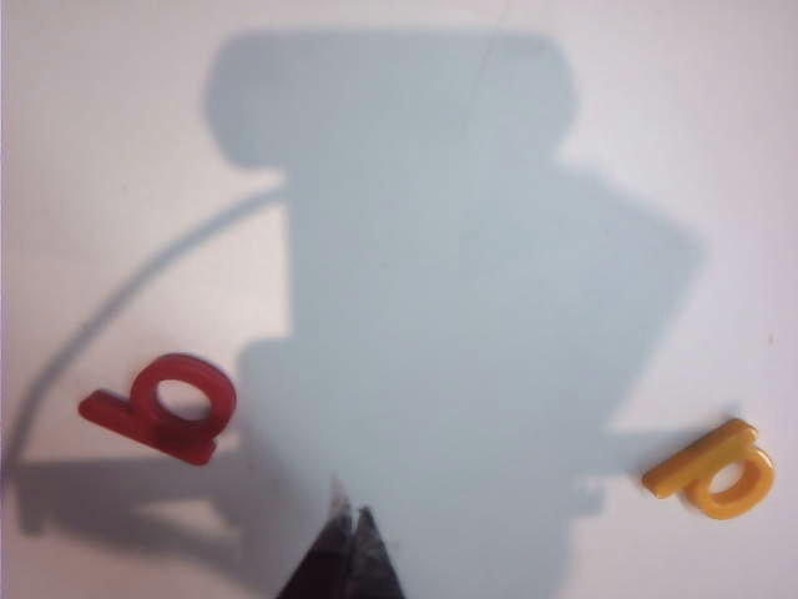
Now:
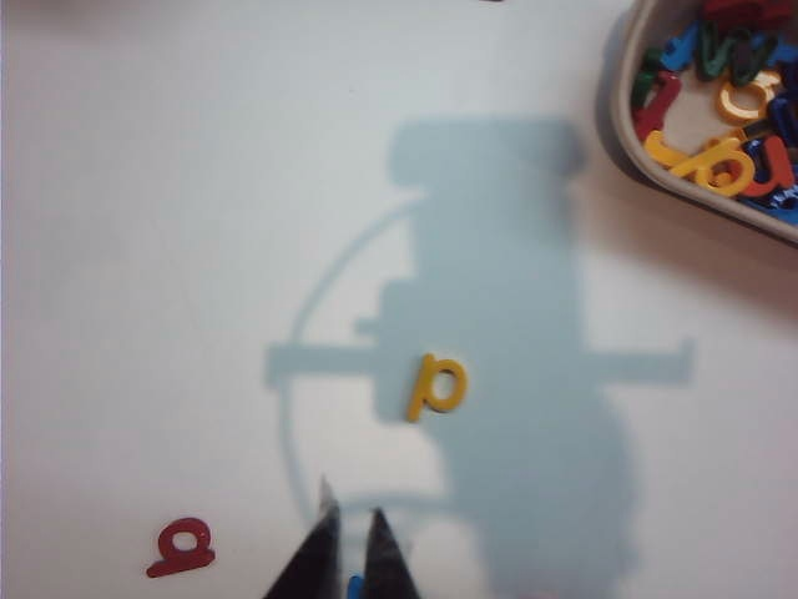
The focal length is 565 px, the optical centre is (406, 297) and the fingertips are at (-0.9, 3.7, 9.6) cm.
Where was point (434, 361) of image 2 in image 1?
[748, 446]
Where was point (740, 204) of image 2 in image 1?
out of view
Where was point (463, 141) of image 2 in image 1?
out of view
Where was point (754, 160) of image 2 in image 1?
out of view
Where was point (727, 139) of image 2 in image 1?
out of view
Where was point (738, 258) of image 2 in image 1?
out of view
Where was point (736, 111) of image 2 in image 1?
out of view
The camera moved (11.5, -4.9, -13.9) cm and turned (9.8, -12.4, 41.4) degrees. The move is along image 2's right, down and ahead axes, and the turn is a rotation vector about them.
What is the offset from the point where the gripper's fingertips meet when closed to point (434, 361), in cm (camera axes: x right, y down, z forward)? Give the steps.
In image 1: (748, 446)
Lens distortion: small
Corrected for the turn = (748, 446) rotated by (-9.8, 12.4, -41.4) degrees = (1000, 207)
Parallax in x = 1000 − 434 = 566 px
Pixels from centre = 1000 − 406 = 594 px
Depth = (focal length × move right − pixels from centre × move ahead) / parallax = (565 × 11.5 − 594 × (-13.9)) / 566 = (6497.5 − (-8256.6)) / 566 = 14754.1 / 566 = 26.1 cm
Right of the camera = (x − centre x) × depth / focal length = (434 − 406) × 26.1 / 565 = 1.3 cm
Down from the camera = (y − centre y) × depth / focal length = (361 − 297) × 26.1 / 565 = 3.0 cm
Offset = (right, down, depth) − fingertips = (1.3, 3.0, 26.1) − (-0.9, 3.7, 9.6) = (2.2, -0.7, 16.5) cm
Would closing now pinch that exact spot? no
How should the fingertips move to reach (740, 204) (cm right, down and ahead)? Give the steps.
In image 1: out of view, so can't triangulate
Depth ≈ 22.2 cm
Right of the camera = (x − centre x) × depth / focal length = (740 − 406) × 22.2 / 565 = 13.1 cm
Down from the camera = (y − centre y) × depth / focal length = (204 − 297) × 22.2 / 565 = -3.7 cm
Offset = (right, down, depth) − fingertips = (13.1, -3.7, 22.2) − (-0.9, 3.7, 9.6) = (14.0, -7.4, 12.6) cm
Would closing now pinch that exact spot? no
